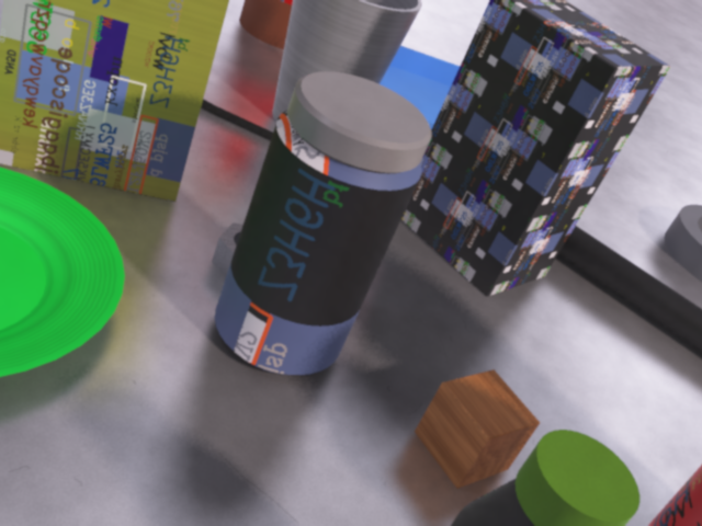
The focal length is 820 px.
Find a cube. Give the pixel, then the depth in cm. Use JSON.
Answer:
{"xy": [475, 427], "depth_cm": 36.5}

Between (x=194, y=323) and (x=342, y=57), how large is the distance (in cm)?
23.6

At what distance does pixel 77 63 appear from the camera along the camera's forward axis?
42.6 centimetres

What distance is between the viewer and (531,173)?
0.477m

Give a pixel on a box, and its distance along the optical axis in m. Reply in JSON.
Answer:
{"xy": [527, 138], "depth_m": 0.475}

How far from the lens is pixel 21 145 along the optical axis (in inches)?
17.72

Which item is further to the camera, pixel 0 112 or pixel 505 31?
pixel 505 31

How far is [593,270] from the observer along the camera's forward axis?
0.571 metres

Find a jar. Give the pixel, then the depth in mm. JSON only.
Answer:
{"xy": [320, 221], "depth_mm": 342}

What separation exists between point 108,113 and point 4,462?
0.204 metres

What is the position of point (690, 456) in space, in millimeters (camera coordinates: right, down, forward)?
(191, 109, 459)

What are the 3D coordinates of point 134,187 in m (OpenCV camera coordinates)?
(-0.124, -0.043, 0.475)

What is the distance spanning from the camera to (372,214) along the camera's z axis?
343mm

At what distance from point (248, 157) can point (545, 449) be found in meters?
0.377

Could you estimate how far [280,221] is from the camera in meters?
0.350

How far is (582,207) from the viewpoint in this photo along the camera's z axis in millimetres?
526

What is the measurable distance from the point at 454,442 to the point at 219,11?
0.795 ft

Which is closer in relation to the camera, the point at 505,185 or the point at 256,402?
the point at 256,402

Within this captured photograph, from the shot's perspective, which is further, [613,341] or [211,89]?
[211,89]

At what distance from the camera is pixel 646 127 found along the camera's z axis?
90.6 cm
